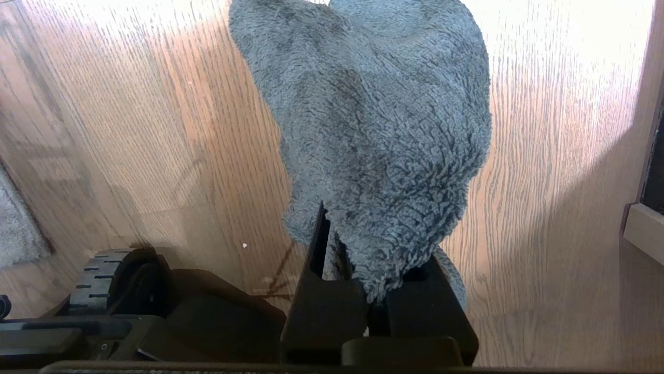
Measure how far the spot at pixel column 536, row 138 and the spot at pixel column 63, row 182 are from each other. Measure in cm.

67.4 cm.

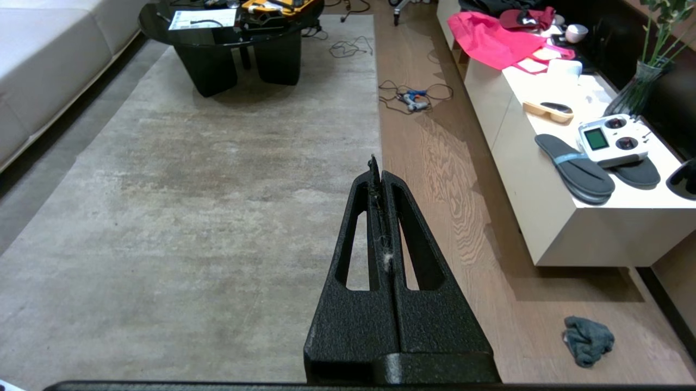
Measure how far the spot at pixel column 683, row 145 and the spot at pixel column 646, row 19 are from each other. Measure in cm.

42.8 cm.

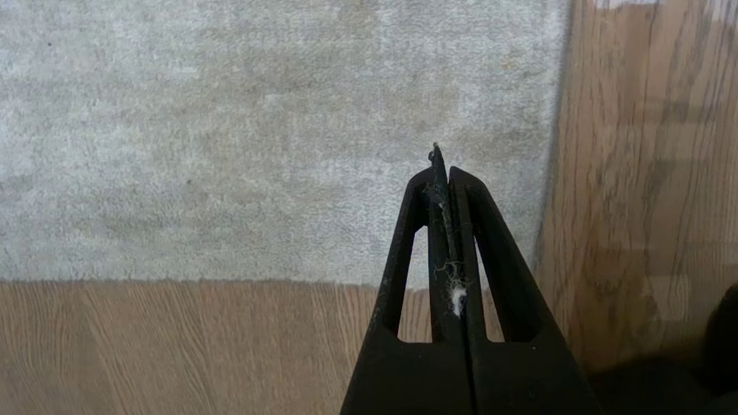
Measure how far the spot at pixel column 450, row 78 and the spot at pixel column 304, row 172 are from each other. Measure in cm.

15.8 cm.

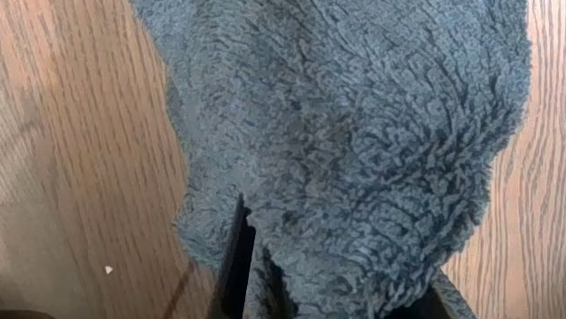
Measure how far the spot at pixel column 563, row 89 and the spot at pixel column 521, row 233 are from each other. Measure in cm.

13.2 cm.

